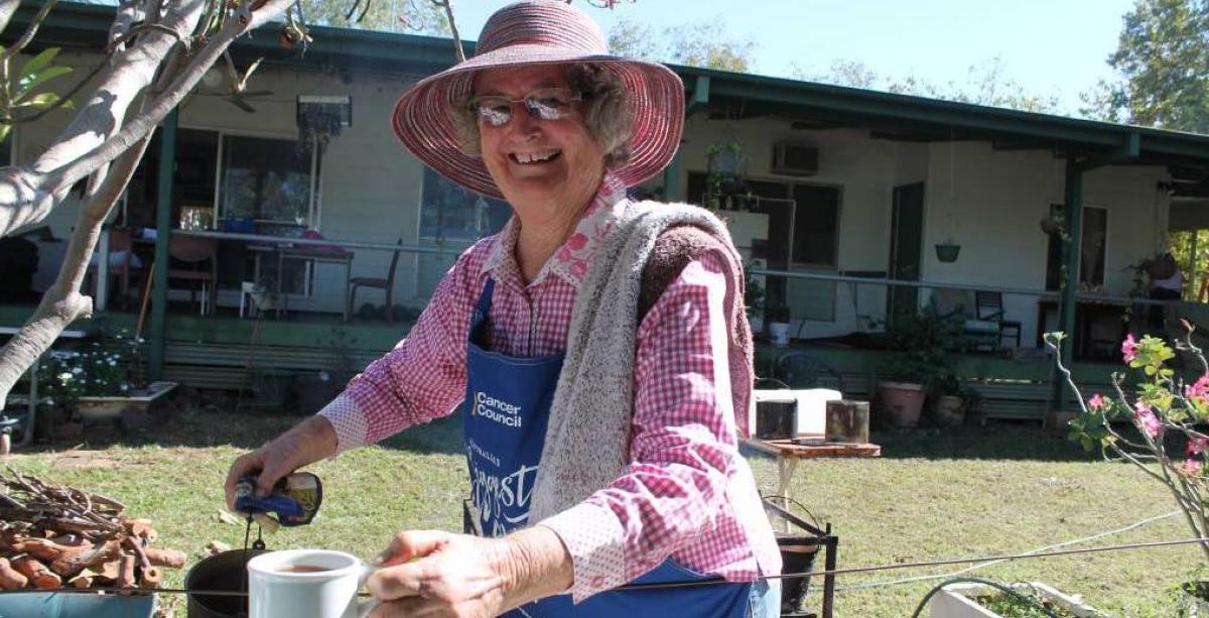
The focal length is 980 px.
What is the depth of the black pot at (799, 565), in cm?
382.4
